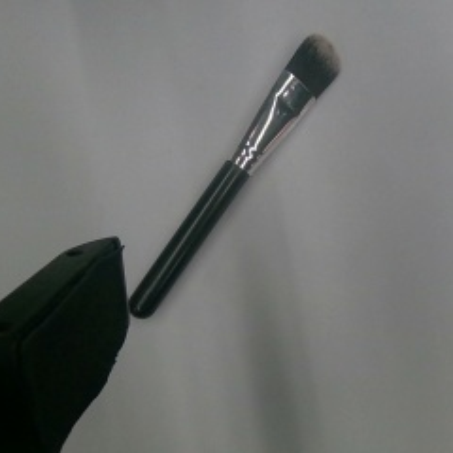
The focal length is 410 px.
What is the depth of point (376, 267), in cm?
18.1
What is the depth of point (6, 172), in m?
0.176
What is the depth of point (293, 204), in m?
0.181
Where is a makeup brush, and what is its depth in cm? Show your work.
Pixel: (308, 72)
Edges: (141, 318), (329, 44)
Apparent size = sqrt((329 - 141)^2 + (318 - 44)^2) = 332 px
Physical size ≈ 14.2 cm
Depth = focal length * physical size / apparent size = 410 * 14.2 / 332 = 17.5 cm
